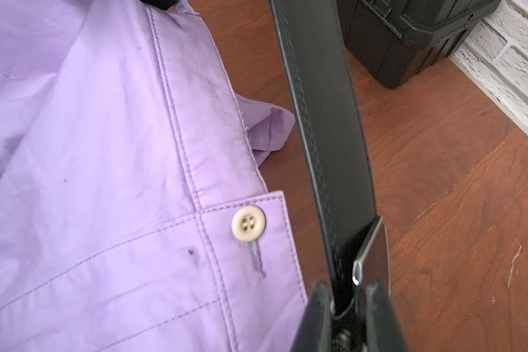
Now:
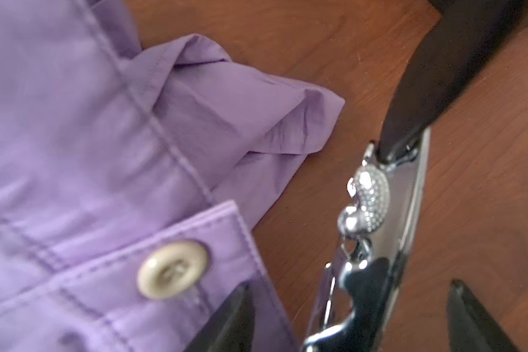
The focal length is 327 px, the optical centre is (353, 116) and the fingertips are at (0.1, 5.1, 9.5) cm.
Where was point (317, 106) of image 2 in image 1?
[278, 119]
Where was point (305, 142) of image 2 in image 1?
[269, 143]
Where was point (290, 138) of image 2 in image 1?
[259, 139]
